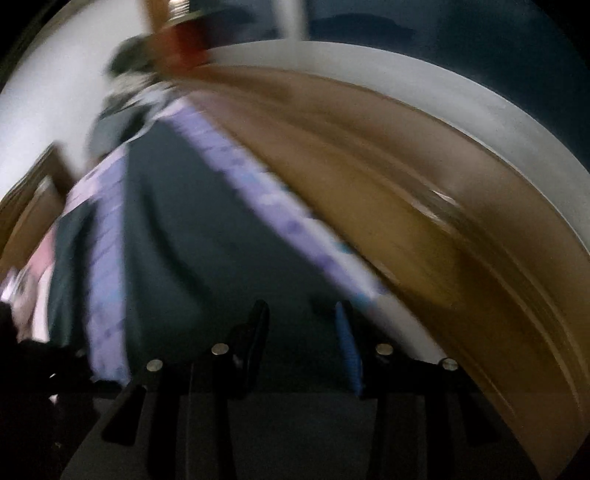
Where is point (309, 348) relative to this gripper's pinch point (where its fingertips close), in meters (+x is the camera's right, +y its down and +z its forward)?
(0.007, 0.029, 0.008)

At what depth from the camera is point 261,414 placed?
11.3cm

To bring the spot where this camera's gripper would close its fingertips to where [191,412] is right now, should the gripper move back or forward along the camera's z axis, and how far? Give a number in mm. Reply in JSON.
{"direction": "back", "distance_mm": 82}

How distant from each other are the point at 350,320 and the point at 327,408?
0.213 ft

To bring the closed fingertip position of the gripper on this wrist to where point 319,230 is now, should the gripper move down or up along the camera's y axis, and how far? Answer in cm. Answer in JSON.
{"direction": "up", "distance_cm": 5.0}

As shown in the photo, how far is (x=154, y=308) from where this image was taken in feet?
0.539

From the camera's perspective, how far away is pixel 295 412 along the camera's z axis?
113 mm

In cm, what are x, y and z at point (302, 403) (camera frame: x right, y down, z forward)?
(0.3, 9.6, 11.7)

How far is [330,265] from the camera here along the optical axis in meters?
0.167

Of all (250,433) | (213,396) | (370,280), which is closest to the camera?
(213,396)

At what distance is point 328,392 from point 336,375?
12mm

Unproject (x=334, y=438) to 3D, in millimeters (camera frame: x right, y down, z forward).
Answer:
(22, 114, 99)

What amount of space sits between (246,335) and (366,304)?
0.090 m

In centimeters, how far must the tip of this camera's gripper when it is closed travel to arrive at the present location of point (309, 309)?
2.4

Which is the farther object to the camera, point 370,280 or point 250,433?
point 370,280

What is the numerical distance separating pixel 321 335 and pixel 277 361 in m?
0.034

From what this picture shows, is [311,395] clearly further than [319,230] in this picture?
No

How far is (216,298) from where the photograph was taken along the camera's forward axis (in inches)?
6.45

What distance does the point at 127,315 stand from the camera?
0.530ft

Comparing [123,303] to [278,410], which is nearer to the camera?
[278,410]

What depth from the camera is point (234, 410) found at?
0.115 meters

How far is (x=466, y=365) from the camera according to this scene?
109 mm

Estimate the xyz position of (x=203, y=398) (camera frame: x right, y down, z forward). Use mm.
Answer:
(-29, 46, 54)

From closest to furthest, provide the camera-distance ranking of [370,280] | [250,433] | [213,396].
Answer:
[213,396] < [250,433] < [370,280]

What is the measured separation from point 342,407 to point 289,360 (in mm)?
47

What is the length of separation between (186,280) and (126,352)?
0.302ft

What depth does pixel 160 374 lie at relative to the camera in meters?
0.062
